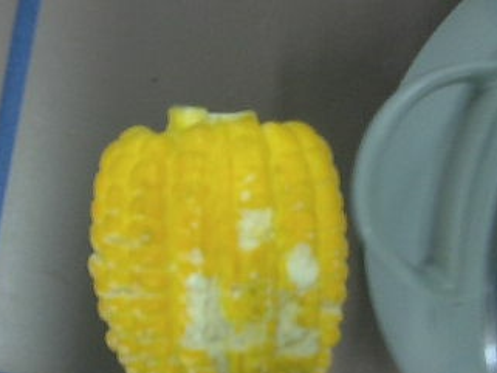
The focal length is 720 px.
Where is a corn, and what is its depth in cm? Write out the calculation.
Location: (217, 265)
Endpoints: (107, 325), (338, 325)
Apparent size = 338 - 107 = 231 px
Actual size: about 4.4 cm
Distance from the camera = focal length * actual size / apparent size = 720 * 4.4 / 231 = 13.7 cm
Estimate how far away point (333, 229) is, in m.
0.135
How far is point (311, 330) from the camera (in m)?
0.133
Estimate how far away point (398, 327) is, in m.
0.261
